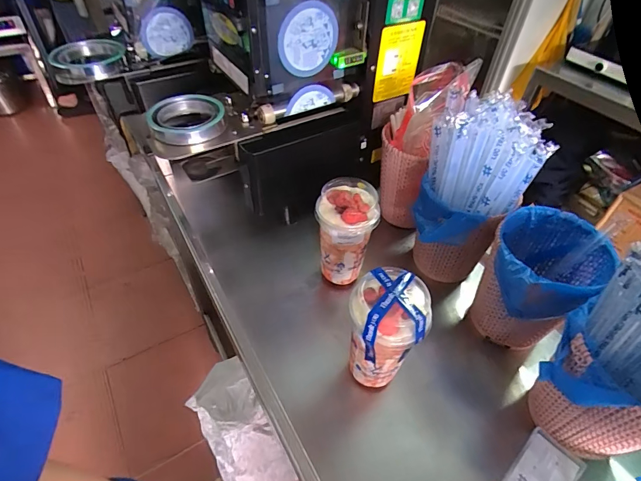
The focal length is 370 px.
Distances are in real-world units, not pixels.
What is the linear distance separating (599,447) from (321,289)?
409 mm

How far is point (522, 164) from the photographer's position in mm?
466

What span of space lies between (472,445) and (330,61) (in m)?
0.580

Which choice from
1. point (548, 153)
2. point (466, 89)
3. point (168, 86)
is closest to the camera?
point (548, 153)

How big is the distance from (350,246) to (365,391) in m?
0.205

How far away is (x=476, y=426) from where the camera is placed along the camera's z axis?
0.498 meters

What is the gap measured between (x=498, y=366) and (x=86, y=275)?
167.4 centimetres

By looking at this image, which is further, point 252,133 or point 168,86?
point 168,86

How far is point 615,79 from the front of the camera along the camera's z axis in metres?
1.327

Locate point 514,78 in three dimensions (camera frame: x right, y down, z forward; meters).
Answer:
(0.804, -0.671, 1.550)

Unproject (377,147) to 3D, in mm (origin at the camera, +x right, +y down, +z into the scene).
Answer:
(112, -181, 731)

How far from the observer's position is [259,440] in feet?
2.280

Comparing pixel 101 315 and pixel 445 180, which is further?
pixel 101 315

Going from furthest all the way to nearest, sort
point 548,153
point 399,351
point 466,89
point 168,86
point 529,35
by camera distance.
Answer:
point 529,35, point 168,86, point 466,89, point 548,153, point 399,351

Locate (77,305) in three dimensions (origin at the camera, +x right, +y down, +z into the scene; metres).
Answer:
(-1.028, 0.273, 1.581)

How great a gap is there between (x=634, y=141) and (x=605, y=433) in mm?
1687

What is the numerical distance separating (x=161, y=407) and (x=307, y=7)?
4.680 ft

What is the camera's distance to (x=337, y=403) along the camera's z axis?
51.7cm

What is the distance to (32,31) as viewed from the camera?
208.1cm

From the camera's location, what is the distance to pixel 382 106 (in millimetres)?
670

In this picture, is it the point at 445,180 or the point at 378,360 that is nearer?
the point at 378,360

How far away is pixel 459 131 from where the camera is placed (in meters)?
0.465

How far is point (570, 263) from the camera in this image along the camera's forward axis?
510 millimetres
